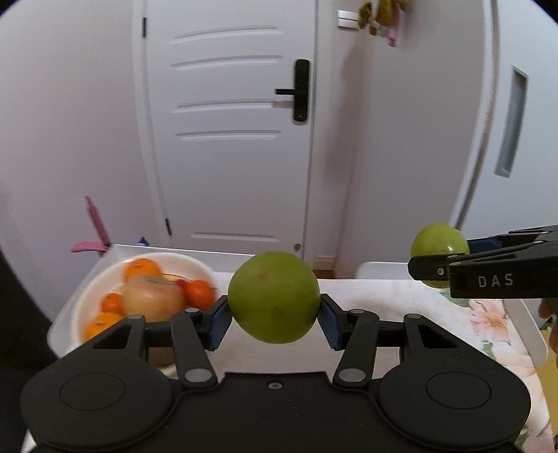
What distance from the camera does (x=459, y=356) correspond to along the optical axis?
0.193ft

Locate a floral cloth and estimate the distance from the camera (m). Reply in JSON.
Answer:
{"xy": [488, 321], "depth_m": 0.288}

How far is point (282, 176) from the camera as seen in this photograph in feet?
3.93

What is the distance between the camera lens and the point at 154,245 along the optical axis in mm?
1378

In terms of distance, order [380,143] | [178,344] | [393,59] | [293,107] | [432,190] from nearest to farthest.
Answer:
[178,344]
[432,190]
[393,59]
[380,143]
[293,107]

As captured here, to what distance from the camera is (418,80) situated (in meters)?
0.44

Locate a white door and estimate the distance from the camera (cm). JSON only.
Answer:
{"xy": [230, 122], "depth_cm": 106.3}

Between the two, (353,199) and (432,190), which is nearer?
(432,190)

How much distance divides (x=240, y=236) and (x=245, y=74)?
83.9 cm

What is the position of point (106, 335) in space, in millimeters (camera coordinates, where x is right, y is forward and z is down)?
(-62, 77, 35)

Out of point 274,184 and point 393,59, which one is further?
point 274,184

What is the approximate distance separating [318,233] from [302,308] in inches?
50.27

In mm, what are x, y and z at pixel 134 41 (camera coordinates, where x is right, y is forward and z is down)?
(-657, 800, -927)

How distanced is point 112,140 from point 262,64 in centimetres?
70.9

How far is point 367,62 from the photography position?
0.79 m

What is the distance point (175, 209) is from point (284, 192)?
0.60m

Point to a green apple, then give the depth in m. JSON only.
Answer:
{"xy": [274, 296], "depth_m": 0.119}

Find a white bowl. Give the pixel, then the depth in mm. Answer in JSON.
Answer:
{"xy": [87, 296], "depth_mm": 279}

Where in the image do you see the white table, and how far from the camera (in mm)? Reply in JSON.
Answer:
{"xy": [384, 300], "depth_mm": 337}

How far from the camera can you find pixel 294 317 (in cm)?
12.1

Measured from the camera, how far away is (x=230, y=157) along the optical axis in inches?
45.67

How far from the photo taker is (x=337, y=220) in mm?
1323
